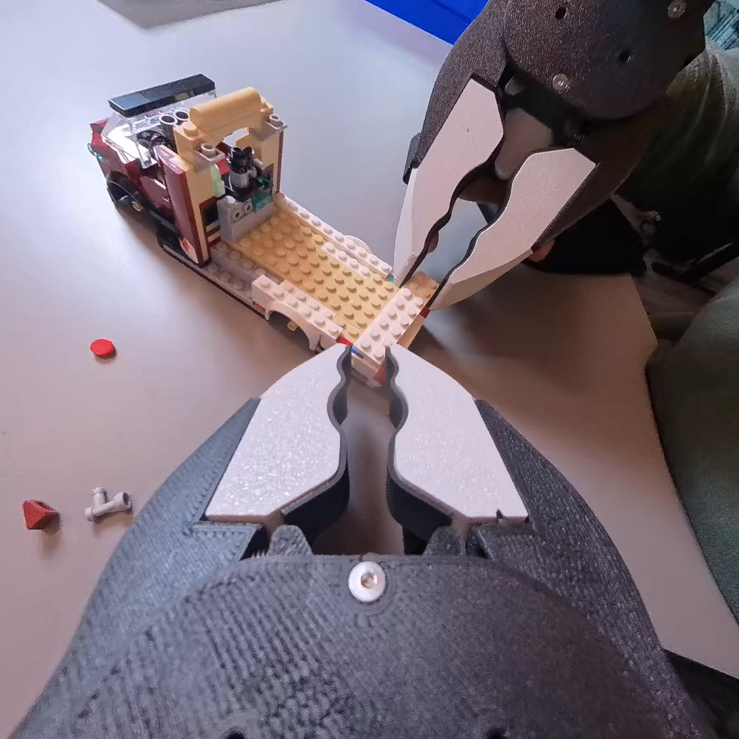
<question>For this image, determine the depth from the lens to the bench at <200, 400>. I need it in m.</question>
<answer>0.140 metres from the camera.</answer>
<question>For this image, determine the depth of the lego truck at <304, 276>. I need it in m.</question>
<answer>0.163 metres from the camera.</answer>
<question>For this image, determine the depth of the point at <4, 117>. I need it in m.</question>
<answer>0.173 metres from the camera.</answer>
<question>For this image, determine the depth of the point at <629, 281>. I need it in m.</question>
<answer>0.308 metres from the camera.</answer>
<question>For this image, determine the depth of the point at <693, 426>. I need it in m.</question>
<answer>0.206 metres from the camera.</answer>
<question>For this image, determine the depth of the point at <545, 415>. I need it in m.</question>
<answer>0.199 metres from the camera.</answer>
